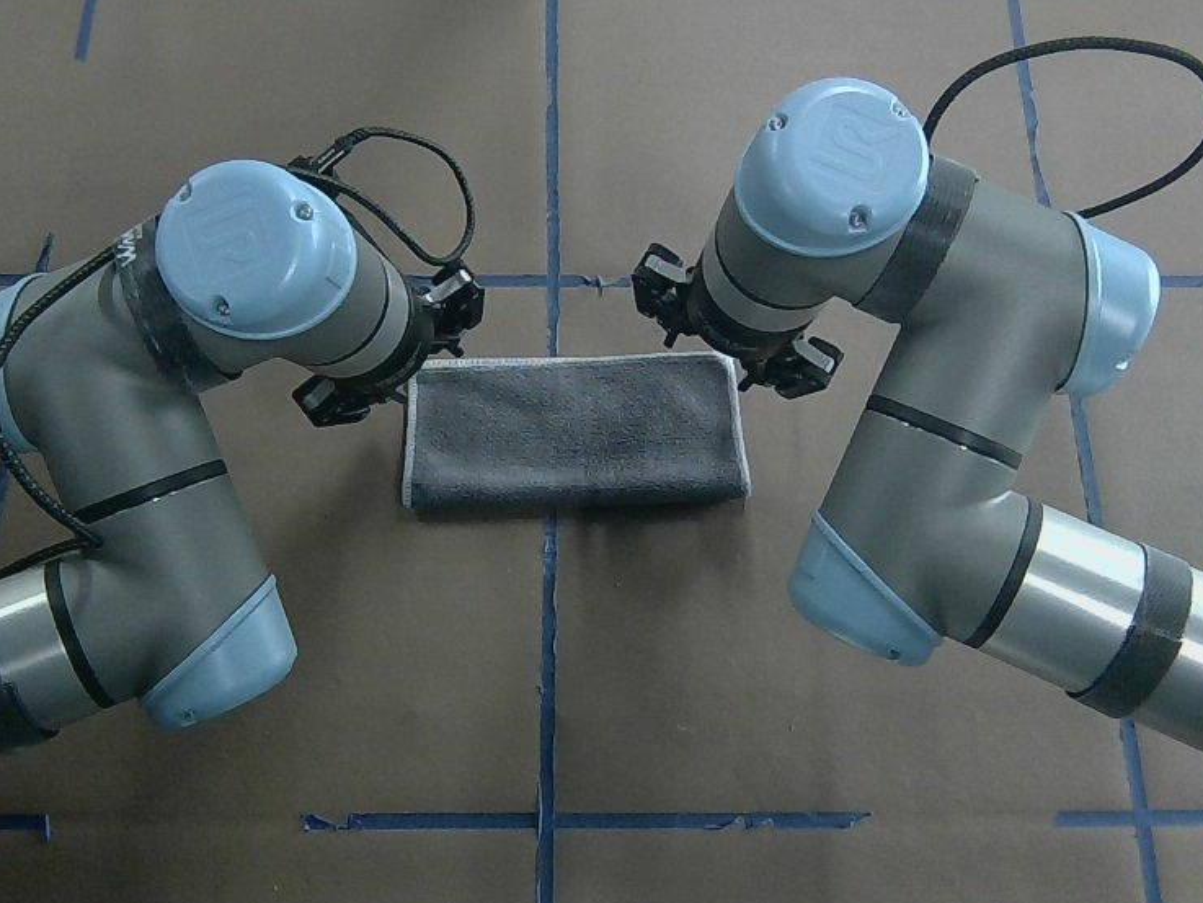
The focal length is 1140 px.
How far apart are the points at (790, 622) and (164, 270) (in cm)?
49.8
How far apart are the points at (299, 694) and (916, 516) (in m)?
0.464
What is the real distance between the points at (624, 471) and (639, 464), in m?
0.012
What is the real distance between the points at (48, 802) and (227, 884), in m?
0.135
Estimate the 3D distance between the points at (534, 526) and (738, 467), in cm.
15.4
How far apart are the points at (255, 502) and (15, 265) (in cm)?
28.3
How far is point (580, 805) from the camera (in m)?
0.760
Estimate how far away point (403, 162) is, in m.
0.932
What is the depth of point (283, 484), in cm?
83.3
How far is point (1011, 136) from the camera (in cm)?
94.5
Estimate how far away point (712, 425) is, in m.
0.848
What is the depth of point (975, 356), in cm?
50.6
